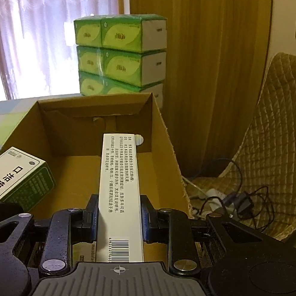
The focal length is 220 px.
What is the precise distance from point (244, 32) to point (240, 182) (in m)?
0.532

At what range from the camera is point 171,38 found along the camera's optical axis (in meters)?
0.644

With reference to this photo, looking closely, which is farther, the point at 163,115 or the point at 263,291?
the point at 163,115

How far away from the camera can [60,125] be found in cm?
39.6

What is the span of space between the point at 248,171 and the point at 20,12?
5.278ft

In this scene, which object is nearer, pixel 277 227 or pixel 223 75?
pixel 277 227

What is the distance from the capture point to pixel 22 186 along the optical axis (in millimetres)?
149

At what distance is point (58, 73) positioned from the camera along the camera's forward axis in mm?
1471

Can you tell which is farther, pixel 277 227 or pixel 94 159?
pixel 277 227

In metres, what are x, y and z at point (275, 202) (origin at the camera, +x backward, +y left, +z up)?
(-0.598, -0.397, -0.164)

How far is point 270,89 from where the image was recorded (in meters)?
0.638

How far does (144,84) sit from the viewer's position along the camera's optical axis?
516 millimetres

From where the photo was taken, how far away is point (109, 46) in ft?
1.692

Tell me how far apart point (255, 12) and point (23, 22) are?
1395mm

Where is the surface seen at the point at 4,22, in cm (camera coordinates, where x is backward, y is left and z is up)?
(-112.6, 94.3, 86.9)

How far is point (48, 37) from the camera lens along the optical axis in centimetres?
130.5

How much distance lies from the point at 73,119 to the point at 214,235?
1.191 ft
